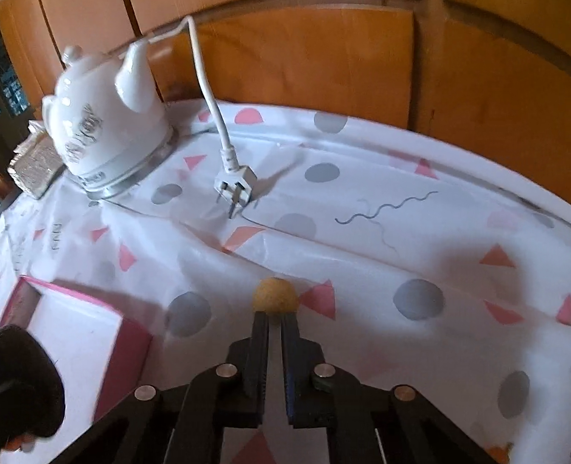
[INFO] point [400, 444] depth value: 4.7 centimetres.
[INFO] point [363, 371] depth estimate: 12.4 centimetres.
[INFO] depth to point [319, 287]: 15.5 centimetres.
